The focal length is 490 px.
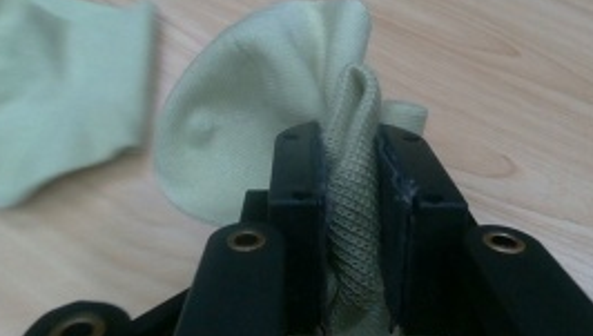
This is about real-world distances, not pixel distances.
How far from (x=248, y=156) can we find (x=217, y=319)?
0.349 ft

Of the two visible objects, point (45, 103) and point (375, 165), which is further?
point (45, 103)

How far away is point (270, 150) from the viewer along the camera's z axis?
15.5cm

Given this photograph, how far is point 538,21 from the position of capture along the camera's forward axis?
0.803 feet

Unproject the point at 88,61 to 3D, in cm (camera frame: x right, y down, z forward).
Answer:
(-9.3, -4.8, 21.3)

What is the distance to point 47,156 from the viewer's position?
185 millimetres

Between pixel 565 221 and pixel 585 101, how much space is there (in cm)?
6.5

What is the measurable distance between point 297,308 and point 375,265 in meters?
0.02

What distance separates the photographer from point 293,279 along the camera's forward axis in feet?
0.26

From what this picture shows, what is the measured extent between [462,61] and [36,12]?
0.668 ft

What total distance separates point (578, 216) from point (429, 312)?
0.14 m

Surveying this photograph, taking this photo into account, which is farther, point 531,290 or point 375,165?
point 375,165

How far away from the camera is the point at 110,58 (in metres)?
0.21

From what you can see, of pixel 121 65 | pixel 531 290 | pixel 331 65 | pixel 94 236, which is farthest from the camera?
pixel 121 65

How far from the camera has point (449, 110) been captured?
0.22 meters

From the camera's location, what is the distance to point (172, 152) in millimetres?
170

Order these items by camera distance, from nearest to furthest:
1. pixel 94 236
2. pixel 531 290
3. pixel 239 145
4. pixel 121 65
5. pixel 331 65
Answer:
pixel 531 290, pixel 331 65, pixel 239 145, pixel 94 236, pixel 121 65

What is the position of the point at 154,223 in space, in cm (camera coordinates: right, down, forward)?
(-5.4, 2.1, 18.6)

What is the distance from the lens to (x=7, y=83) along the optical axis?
207mm

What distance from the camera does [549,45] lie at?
9.32 inches

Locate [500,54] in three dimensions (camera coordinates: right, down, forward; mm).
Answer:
(99, -55, 233)

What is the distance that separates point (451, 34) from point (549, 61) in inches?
1.91

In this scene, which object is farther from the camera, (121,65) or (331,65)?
(121,65)
